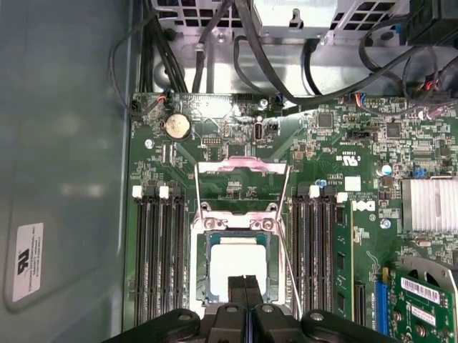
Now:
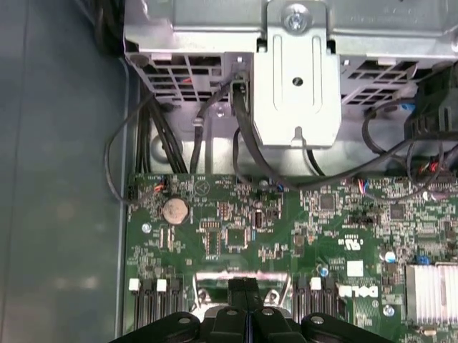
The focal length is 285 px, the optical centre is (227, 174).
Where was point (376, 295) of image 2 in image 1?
[373, 209]
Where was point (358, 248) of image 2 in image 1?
[356, 164]
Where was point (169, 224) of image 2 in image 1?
[171, 140]
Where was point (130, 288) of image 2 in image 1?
[133, 195]
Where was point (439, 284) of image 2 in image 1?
[434, 196]
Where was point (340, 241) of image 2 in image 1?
[338, 158]
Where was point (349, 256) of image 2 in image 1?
[347, 172]
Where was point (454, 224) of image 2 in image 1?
[449, 142]
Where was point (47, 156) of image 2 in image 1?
[57, 20]
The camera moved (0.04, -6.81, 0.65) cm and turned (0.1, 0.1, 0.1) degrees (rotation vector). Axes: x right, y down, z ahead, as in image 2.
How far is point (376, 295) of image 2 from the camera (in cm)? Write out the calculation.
In image 1: (373, 209)
Lens distortion: small
With the camera's turn undone = (373, 209) rotated by (-0.1, -0.1, -0.1) degrees = (372, 209)
Shift in y = 209 - 295 = -86 px
Pixels from centre = 209 - 174 = 35 px
Depth = (focal length * move down - pixels from centre * move ahead) / shift = (285 * (-6.81) - 35 * 0.65) / (-86) = (-1940.85 - 22.75) / (-86) = -1963.6 / (-86) = 22.8 cm
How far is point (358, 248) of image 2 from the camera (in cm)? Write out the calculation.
In image 1: (356, 164)
Lens distortion: small
With the camera's turn undone = (356, 164) rotated by (-0.1, -0.1, -0.1) degrees = (355, 164)
Shift in y = 164 - 248 = -84 px
Pixels from centre = 164 - 174 = -10 px
Depth = (focal length * move down - pixels from centre * move ahead) / shift = (285 * (-6.81) - (-10) * 0.65) / (-84) = (-1940.85 - (-6.5)) / (-84) = -1934.35 / (-84) = 23.0 cm
